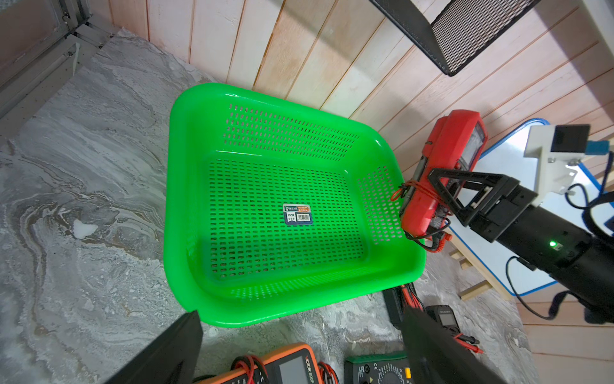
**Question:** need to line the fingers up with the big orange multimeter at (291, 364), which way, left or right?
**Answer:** left

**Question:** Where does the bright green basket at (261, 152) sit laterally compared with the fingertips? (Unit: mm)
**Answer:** left 70 mm

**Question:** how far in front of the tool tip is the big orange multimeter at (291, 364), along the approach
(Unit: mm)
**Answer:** 76 mm

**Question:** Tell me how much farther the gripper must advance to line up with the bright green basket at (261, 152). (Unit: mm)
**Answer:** 300 mm

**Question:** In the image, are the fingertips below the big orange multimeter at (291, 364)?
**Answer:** no

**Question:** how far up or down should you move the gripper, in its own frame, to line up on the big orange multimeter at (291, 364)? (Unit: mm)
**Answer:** down 184 mm

